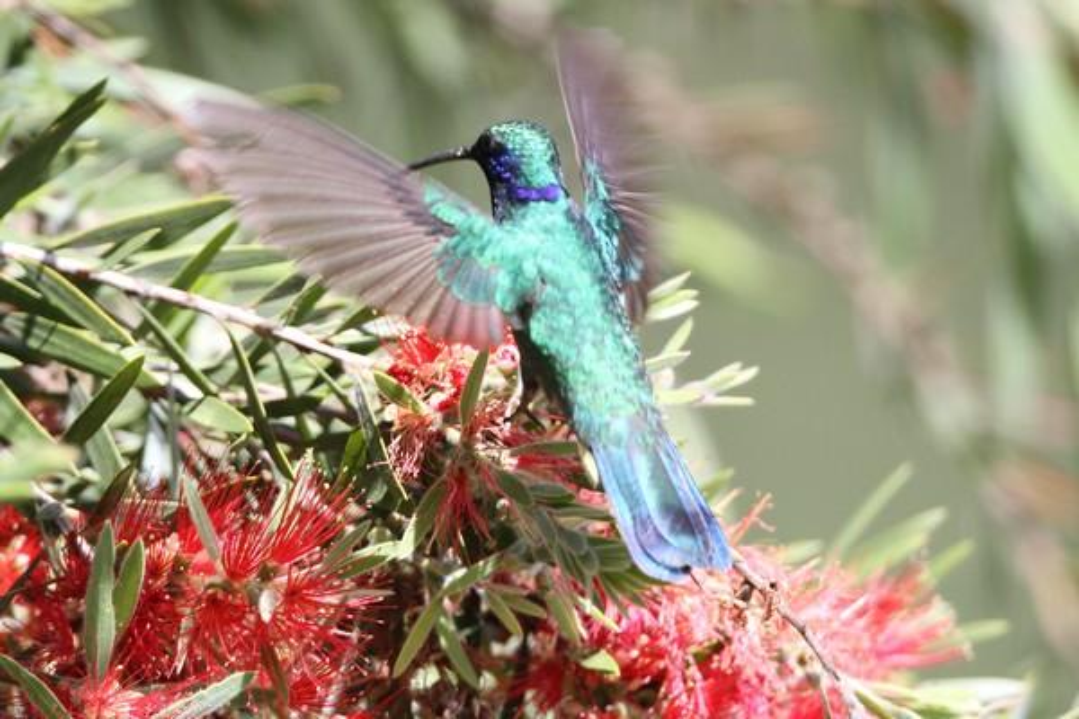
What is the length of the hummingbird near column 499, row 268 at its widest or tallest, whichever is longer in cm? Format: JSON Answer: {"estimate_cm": 18.3}
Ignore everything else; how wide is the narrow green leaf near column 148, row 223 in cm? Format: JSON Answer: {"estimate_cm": 0.8}
